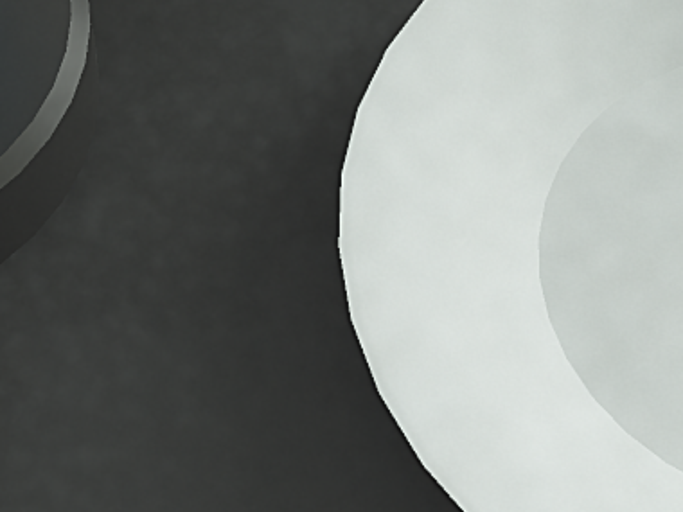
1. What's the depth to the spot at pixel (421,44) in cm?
Around 46.2 cm.
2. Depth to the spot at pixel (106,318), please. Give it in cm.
Around 44.5 cm.
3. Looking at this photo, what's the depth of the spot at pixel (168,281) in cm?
Around 45.1 cm.
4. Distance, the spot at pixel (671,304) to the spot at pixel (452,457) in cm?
Around 7.1 cm.
